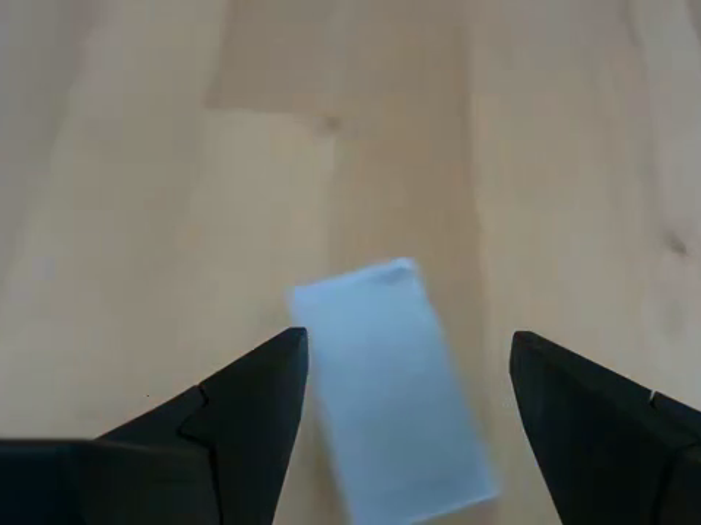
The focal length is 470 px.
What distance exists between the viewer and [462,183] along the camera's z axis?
0.515ft

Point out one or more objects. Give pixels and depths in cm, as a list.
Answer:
- pale-blue rectangle (395, 394): 11.4 cm

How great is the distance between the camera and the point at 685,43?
0.185 m

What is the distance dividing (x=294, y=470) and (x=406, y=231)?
0.077m

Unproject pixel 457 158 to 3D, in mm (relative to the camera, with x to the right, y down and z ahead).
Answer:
(37, -36, 161)

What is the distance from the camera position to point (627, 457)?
64mm

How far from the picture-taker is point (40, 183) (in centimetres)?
15.6

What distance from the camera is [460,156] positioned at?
0.529ft

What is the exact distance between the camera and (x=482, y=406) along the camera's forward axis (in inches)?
5.02

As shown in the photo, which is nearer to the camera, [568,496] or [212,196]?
[568,496]

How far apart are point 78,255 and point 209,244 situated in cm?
4.0

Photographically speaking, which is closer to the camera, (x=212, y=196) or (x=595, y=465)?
(x=595, y=465)

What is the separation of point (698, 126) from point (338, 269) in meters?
0.143

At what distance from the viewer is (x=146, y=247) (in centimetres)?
14.7

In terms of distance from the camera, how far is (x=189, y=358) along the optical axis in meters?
0.133

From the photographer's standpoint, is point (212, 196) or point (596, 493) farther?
point (212, 196)

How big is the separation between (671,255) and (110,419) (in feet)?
0.566

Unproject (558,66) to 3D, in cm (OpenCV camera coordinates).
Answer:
(8.0, -7.6, 17.9)
